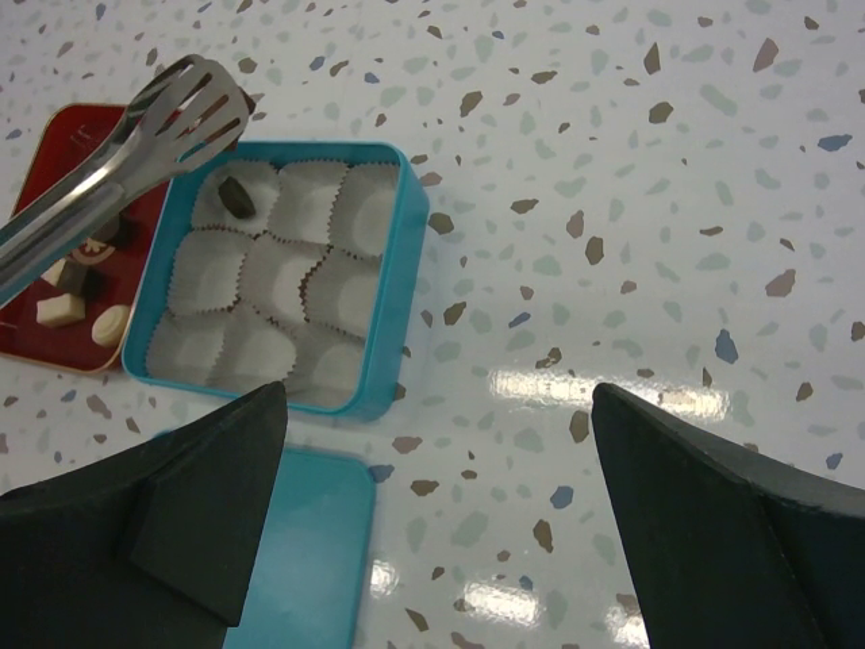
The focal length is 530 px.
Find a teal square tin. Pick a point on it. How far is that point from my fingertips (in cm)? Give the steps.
Where the fingertips would meet: pixel (438, 397), depth: about 14.9 cm
Teal square tin: pixel (402, 271), depth: about 35.8 cm
Forward = object depth - fingertip depth = 35.8 - 14.9 = 20.9 cm
Right of the fingertips: about -2.6 cm
Down from the fingertips: about -5.9 cm
Total distance = sqrt(forward^2 + right^2 + down^2) = sqrt(20.9^2 + (-2.6)^2 + (-5.9)^2) = 21.9 cm
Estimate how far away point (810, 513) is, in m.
0.06
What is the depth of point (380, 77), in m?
0.44
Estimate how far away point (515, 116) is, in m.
0.40
